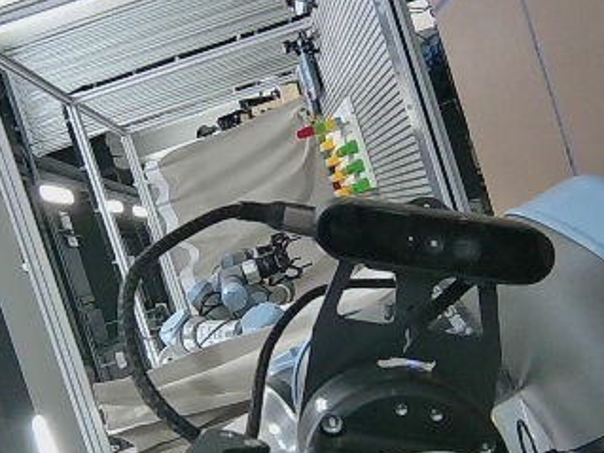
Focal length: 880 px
Say how far the surface at (419, 135) is from the surface at (248, 448). Answer in inches. A rough figure will do. 70 in
Say how far the surface at (35, 18) is from the surface at (495, 16). Answer in inches. A rough figure will do. 52 in
Say how far the surface at (432, 353) is from the surface at (591, 215). Answer in inches. A rough figure will do. 6 in
What depth does the camera see the surface at (495, 16) at? Answer in inches. A rough figure will do. 44 in
Out of the surface at (341, 317) and the surface at (35, 18), which one is the farther away? the surface at (35, 18)
